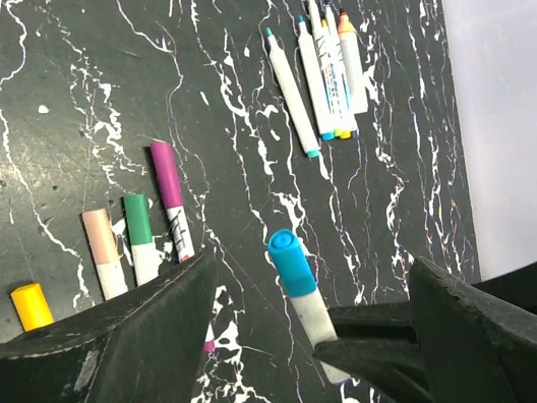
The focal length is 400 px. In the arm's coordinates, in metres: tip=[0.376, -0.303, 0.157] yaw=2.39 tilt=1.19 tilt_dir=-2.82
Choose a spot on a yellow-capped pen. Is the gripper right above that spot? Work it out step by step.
Yellow-capped pen: at (30, 301)
Going straight down, the gripper lands at: (294, 263)
Offset right in the image ~ -0.055 m
Offset up in the image ~ -0.021 m
Image right, in the arm's axes = (cos(yaw), sin(yaw)) = (cos(2.39), sin(2.39)) = (-0.731, 0.683)
Image up, in the arm's axes = (-sin(yaw), cos(yaw)) = (-0.683, -0.731)
Move = offset right * image right + offset up * image up = -0.055 * (-0.731, 0.683) + (-0.021) * (-0.683, -0.731) = (0.055, -0.022) m
Target = tip + move = (0.376, -0.303) + (0.055, -0.022) = (0.431, -0.325) m
Length of the move = sqrt(0.055**2 + (-0.022)**2) = 0.059 m
Lined up (within 0.02 m)? 0.059 >= 0.02, so no
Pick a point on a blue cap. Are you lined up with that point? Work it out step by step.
Blue cap: at (285, 250)
Going straight down, the gripper lands at: (294, 263)
Offset right in the image ~ -0.006 m
Offset up in the image ~ 0.004 m
Image right, in the arm's axes = (cos(yaw), sin(yaw)) = (cos(2.39), sin(2.39)) = (-0.731, 0.683)
Image up, in the arm's axes = (-sin(yaw), cos(yaw)) = (-0.683, -0.731)
Move = offset right * image right + offset up * image up = -0.006 * (-0.731, 0.683) + 0.004 * (-0.683, -0.731) = (0.002, -0.007) m
Target = tip + move = (0.376, -0.303) + (0.002, -0.007) = (0.378, -0.310) m
Length of the move = sqrt(0.002**2 + (-0.007)**2) = 0.007 m
Lined up (within 0.02 m)? 0.007 < 0.02, so yes
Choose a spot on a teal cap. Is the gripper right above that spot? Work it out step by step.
Teal cap: at (135, 203)
Going straight down, the gripper lands at: (294, 263)
Offset right in the image ~ -0.005 m
Offset up in the image ~ 0.031 m
Image right, in the arm's axes = (cos(yaw), sin(yaw)) = (cos(2.39), sin(2.39)) = (-0.731, 0.683)
Image up, in the arm's axes = (-sin(yaw), cos(yaw)) = (-0.683, -0.731)
Move = offset right * image right + offset up * image up = -0.005 * (-0.731, 0.683) + 0.031 * (-0.683, -0.731) = (-0.018, -0.026) m
Target = tip + move = (0.376, -0.303) + (-0.018, -0.026) = (0.358, -0.329) m
Length of the move = sqrt((-0.018)**2 + (-0.026)**2) = 0.032 m
Lined up (within 0.02 m)? 0.032 >= 0.02, so no
